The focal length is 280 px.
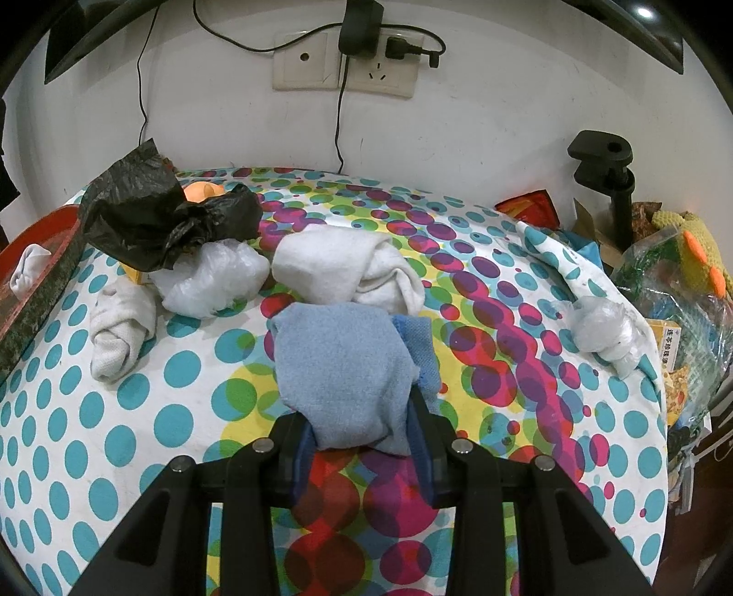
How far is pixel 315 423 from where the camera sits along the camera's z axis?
0.310 feet

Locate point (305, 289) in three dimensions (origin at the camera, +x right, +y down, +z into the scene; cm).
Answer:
(-3.0, -1.5, 14.6)

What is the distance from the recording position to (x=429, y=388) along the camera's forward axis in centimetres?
11.6

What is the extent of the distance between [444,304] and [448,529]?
0.141 meters

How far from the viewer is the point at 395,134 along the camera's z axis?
280mm

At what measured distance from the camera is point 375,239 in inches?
5.96

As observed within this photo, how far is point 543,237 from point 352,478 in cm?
25.7

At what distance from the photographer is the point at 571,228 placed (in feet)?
0.995

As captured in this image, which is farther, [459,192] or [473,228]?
[459,192]

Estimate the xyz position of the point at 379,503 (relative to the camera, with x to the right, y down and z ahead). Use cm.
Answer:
(0.8, 8.1, 10.3)

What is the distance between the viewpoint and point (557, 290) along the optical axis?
0.717ft

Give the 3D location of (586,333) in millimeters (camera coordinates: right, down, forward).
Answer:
(166, 13, 159)

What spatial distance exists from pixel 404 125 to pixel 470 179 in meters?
0.105

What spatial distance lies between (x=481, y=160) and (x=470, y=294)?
0.200 metres

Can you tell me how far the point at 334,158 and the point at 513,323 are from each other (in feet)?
0.932

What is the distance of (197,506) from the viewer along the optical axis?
0.177 feet

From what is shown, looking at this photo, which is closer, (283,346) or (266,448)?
(266,448)

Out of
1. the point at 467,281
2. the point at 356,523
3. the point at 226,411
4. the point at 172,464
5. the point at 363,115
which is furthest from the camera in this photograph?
the point at 363,115

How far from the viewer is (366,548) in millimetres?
88

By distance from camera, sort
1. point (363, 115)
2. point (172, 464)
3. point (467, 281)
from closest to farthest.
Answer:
point (172, 464) → point (467, 281) → point (363, 115)

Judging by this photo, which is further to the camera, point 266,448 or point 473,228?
point 473,228

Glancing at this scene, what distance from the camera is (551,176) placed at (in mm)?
264

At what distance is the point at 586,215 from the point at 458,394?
0.301 metres
